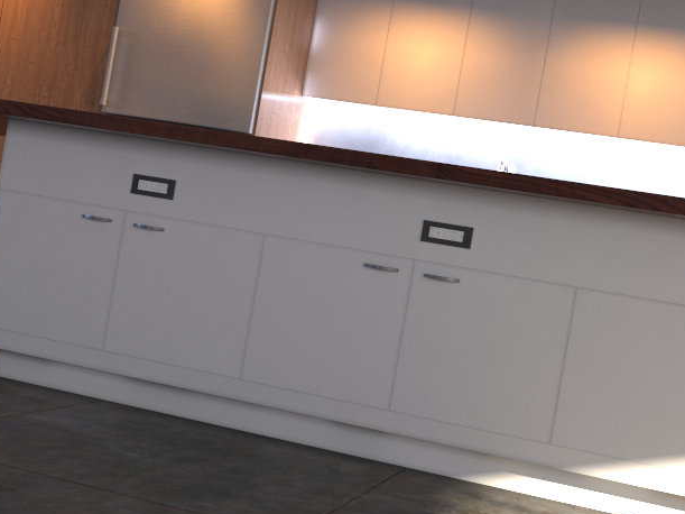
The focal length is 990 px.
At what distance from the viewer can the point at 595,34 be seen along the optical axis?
5587 mm

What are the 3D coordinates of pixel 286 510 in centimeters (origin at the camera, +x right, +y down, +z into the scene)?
(-14, 62, 245)

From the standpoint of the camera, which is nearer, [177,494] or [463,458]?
[177,494]

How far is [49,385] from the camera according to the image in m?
3.61

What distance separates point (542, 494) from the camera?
302 centimetres

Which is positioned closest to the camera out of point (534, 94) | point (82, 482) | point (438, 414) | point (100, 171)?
point (82, 482)

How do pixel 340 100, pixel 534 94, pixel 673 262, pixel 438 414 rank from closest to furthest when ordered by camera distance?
pixel 673 262 → pixel 438 414 → pixel 534 94 → pixel 340 100

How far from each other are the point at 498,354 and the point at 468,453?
0.34 m

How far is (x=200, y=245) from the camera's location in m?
3.37

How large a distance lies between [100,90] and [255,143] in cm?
308

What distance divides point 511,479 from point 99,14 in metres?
4.13

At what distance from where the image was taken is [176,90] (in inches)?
226

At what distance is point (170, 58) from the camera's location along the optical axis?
18.9 feet

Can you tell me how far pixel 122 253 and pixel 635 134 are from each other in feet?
10.5

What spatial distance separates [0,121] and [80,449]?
64.9 inches

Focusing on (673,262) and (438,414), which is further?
(438,414)

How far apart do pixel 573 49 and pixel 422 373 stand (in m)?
3.15

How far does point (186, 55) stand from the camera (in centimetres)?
574

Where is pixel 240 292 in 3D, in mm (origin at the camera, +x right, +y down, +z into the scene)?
(-333, 117, 3317)

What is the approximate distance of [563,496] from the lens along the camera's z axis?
2993 millimetres

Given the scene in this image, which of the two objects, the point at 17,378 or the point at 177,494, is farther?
the point at 17,378

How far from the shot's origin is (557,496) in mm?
2999

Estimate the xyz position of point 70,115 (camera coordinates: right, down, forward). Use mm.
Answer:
(-902, -472, 3422)
